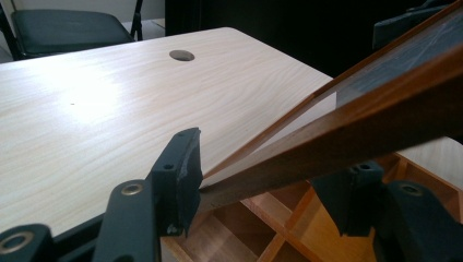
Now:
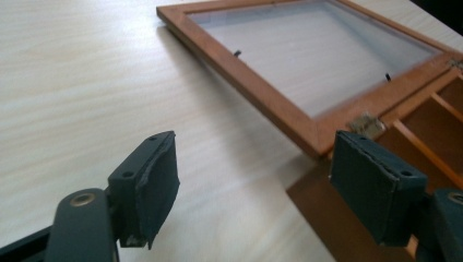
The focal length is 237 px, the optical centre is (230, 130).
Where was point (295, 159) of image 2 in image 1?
hidden
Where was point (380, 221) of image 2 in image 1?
on the gripper
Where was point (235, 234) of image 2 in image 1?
out of view
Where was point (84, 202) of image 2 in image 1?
on the gripper
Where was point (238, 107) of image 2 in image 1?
hidden
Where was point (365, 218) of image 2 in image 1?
on the gripper
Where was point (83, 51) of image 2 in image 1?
out of view
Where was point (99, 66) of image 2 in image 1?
out of view
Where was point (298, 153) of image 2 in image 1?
hidden
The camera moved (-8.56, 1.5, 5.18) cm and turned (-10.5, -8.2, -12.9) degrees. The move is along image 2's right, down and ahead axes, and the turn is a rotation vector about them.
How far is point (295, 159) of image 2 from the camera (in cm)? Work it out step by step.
In image 1: hidden, so can't triangulate
Depth by eye: about 17.6 cm
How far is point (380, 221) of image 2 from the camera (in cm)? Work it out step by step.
In image 1: it moves with the camera, so can't triangulate
Depth by eye: about 6.9 cm
